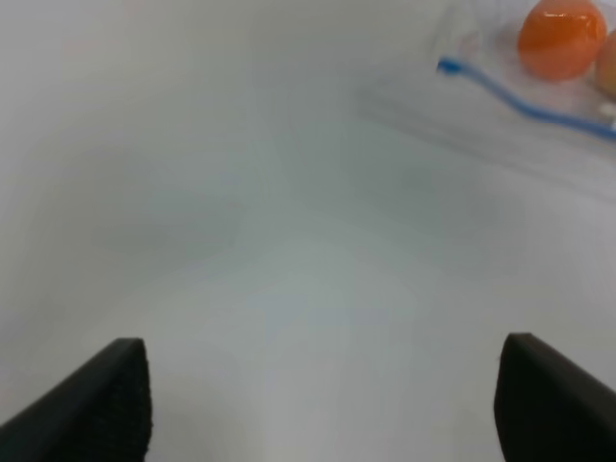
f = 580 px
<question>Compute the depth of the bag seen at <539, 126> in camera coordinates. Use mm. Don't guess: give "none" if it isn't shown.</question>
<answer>482</answer>
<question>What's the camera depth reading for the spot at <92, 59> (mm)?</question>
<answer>430</answer>
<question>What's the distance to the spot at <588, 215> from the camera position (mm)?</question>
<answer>438</answer>
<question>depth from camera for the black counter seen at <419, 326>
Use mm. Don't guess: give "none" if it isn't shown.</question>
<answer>none</answer>
